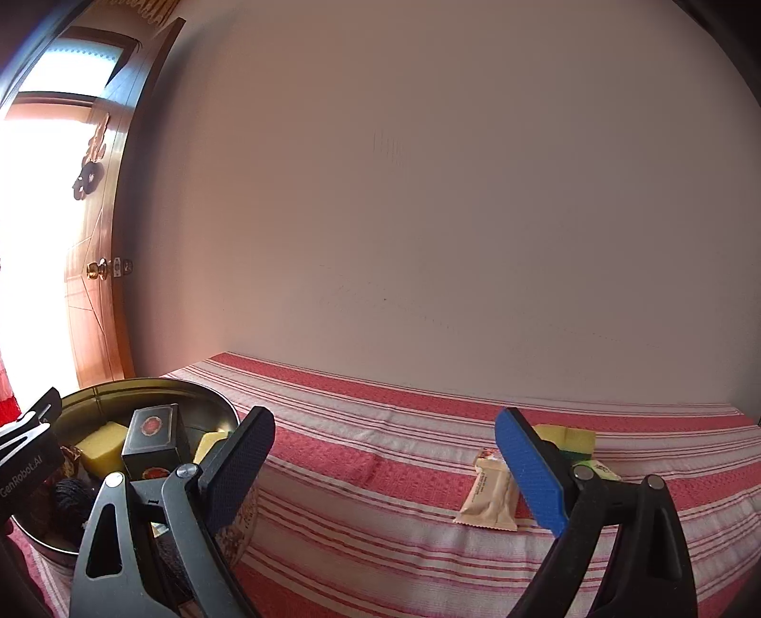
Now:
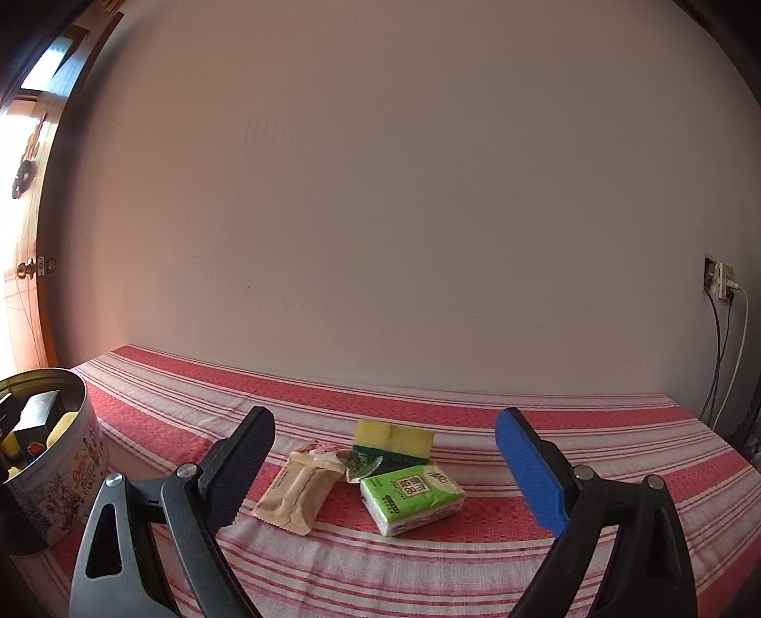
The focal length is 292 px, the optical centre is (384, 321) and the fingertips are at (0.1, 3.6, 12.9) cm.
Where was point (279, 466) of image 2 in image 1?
[463, 473]
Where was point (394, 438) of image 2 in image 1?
[567, 439]
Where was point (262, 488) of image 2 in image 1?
[456, 496]
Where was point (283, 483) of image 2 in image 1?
[486, 488]
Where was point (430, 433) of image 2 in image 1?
[591, 434]
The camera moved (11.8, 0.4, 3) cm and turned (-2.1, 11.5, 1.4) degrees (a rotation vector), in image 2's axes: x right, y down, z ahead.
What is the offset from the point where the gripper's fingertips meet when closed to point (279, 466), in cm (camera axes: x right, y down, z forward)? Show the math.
Match in image 1: (463, 473)
Lens distortion: too large to triangulate
Depth ≈ 22.3 cm
Right of the camera ≈ -9.2 cm
Down from the camera ≈ 12.7 cm
From the fingertips = (right, down, depth) − fingertips = (-9.2, 12.7, 22.3) − (0.1, 3.6, 12.9) = (-9.3, 9.1, 9.4) cm
If I closed now, would that point be between the fingertips? no
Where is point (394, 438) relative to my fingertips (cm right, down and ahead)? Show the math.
Match in image 1: (567, 439)
Lens distortion: too large to triangulate
Depth ≈ 22.0 cm
Right of the camera ≈ 0.8 cm
Down from the camera ≈ 9.3 cm
From the fingertips = (right, down, depth) − fingertips = (0.8, 9.3, 22.0) − (0.1, 3.6, 12.9) = (0.7, 5.7, 9.1) cm
If I closed now, would that point be between the fingertips? no
